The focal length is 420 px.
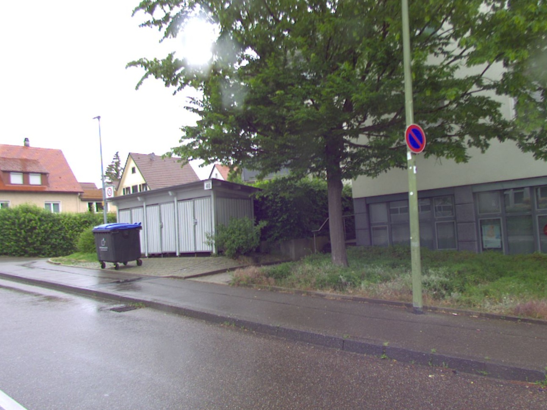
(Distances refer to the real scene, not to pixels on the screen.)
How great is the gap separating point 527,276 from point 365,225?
6.16 metres

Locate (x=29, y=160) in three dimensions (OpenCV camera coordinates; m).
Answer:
(-25.54, -4.57, 44.29)

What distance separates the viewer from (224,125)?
886 centimetres

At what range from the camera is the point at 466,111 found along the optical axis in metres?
7.65

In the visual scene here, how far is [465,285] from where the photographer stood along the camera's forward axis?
22.4 ft

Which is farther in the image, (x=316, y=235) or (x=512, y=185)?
(x=316, y=235)

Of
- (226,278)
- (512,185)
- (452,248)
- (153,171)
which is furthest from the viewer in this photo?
(153,171)

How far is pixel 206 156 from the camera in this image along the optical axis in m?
11.3

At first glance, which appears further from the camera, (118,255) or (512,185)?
(118,255)

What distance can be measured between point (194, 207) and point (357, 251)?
5.13 metres

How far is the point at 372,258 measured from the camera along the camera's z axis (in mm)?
10668

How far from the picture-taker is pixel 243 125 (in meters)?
8.76

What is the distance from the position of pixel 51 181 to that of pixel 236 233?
38445 mm

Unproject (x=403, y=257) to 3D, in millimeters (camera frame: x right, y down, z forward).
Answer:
(3253, 1287, 10554)

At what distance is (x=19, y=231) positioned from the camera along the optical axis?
2102 cm

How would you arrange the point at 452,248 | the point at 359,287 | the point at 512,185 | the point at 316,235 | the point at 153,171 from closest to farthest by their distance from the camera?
the point at 359,287, the point at 512,185, the point at 452,248, the point at 316,235, the point at 153,171

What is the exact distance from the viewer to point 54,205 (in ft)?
141

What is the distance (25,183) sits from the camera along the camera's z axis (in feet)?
135

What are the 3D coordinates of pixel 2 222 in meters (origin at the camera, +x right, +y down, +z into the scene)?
(-13.46, 0.87, 20.90)

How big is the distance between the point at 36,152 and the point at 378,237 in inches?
1726

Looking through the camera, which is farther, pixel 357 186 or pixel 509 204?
pixel 357 186

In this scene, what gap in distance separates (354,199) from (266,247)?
10.7 ft

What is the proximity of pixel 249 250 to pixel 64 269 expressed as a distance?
6032 millimetres
